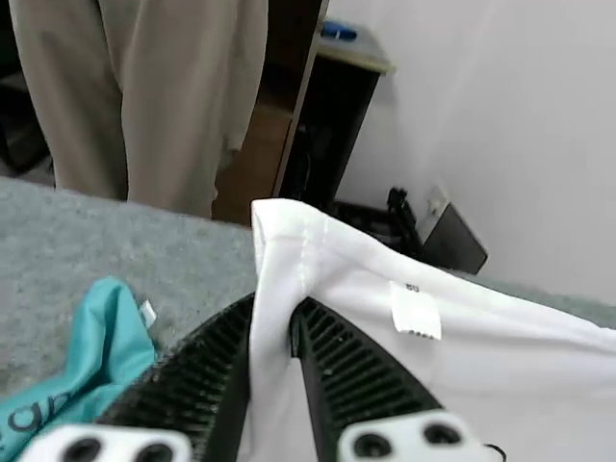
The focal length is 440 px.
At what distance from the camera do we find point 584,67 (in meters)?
0.80

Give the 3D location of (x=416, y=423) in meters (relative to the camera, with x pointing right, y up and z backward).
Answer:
(0.020, -0.034, -0.076)

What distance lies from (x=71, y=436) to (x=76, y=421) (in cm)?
21.8

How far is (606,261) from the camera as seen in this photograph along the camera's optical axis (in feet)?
2.37

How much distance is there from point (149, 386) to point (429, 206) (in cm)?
125.5

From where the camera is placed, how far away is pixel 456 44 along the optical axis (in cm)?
112.5

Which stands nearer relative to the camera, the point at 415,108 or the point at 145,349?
the point at 145,349

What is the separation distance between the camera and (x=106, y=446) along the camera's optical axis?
7.1 centimetres

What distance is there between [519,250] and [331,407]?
0.94m

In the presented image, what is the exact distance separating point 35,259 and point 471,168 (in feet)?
3.24

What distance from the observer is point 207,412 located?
0.09m

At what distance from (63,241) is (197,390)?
349mm

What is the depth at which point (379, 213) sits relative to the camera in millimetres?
1416

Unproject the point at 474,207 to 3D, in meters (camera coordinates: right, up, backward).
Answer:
(0.430, 0.044, -1.066)

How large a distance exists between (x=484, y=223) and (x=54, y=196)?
2.955 feet

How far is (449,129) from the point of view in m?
1.19

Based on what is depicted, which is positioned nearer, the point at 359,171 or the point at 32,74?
the point at 32,74

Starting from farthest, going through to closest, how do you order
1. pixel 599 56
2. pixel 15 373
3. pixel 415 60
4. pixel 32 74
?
pixel 415 60, pixel 599 56, pixel 32 74, pixel 15 373

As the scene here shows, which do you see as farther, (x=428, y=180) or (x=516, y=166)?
(x=428, y=180)

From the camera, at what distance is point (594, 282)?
29.14 inches

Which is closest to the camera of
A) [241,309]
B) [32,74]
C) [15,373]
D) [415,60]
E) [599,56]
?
[241,309]

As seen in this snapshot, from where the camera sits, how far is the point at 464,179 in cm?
111.4

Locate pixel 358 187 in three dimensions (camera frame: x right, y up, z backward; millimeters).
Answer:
(194, 123, -1399)
